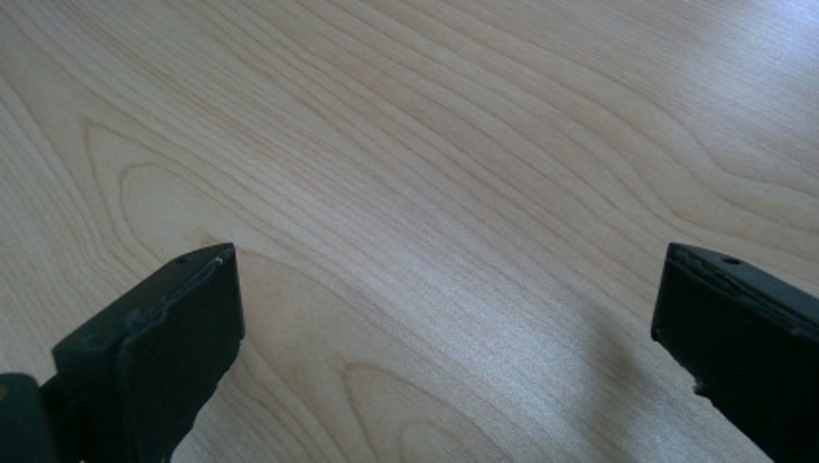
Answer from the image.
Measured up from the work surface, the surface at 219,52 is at 0.0 cm.
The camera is 11.0 cm above the work surface.
